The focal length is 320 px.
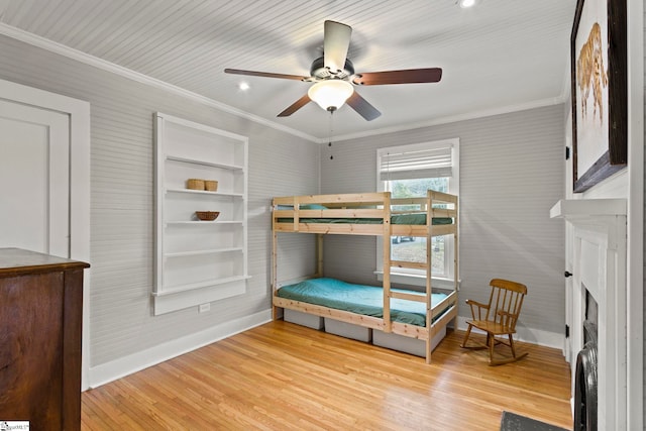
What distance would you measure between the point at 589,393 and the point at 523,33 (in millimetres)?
2223

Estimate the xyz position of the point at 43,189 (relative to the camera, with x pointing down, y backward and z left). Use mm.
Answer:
(-198, -2402, 2105)

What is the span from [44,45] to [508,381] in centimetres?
457

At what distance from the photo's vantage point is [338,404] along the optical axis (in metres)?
2.41

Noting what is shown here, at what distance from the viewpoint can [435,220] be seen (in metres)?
3.28

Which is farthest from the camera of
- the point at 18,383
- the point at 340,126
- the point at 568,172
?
the point at 340,126

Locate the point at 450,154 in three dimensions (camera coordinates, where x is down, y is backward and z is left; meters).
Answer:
(-0.77, -4.05, -1.63)

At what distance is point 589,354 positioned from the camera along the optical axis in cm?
134

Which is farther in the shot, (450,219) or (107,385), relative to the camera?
(450,219)

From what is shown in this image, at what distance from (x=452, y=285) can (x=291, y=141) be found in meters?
2.94

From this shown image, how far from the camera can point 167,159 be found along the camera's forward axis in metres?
3.24

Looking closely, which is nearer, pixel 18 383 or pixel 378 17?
pixel 18 383

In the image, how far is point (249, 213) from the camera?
4.02 metres

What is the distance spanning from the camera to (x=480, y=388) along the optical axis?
103 inches

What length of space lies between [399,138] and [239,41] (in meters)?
2.68

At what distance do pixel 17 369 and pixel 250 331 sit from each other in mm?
3211

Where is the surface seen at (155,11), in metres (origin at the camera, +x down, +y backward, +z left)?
(-1.31, -2.04, 1.07)

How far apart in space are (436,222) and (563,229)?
1.35m

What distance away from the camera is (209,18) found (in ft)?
6.93

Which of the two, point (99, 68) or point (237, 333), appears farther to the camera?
point (237, 333)

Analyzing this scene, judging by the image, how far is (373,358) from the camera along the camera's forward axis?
318cm

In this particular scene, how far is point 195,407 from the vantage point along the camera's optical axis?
2.37m

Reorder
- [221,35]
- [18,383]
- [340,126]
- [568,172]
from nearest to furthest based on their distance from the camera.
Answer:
1. [18,383]
2. [221,35]
3. [568,172]
4. [340,126]
